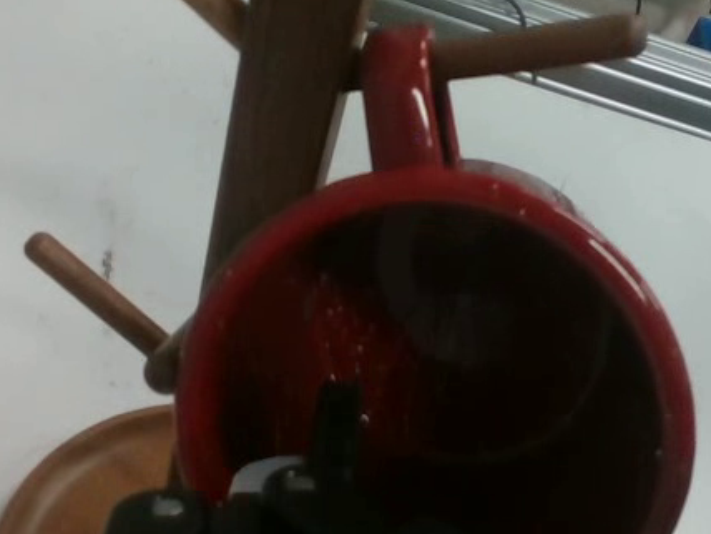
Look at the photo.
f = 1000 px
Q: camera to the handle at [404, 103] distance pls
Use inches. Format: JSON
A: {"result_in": 7.9}
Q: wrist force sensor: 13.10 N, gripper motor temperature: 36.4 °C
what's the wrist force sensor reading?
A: the wrist force sensor reads 13.10 N.
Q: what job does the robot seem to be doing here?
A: hanging a mug on a rack or taking it off
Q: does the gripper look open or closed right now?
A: hard to tell from this view
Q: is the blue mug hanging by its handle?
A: the mug hanging by its handle is actually red, not blue.
